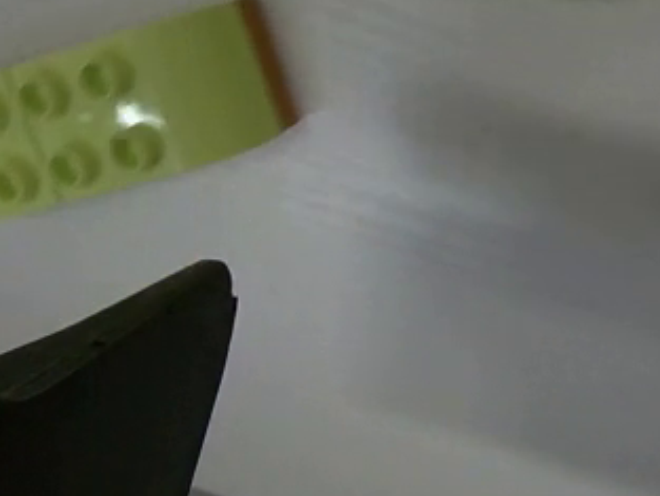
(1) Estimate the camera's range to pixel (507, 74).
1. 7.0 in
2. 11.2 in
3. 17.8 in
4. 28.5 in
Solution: 1
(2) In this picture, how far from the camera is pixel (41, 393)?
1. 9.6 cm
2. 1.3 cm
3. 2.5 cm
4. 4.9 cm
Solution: 1
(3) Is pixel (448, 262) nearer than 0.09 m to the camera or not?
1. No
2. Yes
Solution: 1
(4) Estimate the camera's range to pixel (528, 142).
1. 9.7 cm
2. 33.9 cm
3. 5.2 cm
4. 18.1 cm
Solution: 4
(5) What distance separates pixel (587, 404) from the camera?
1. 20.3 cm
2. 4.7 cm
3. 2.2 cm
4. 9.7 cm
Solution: 1
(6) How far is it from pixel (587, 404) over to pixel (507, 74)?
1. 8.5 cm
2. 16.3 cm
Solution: 1
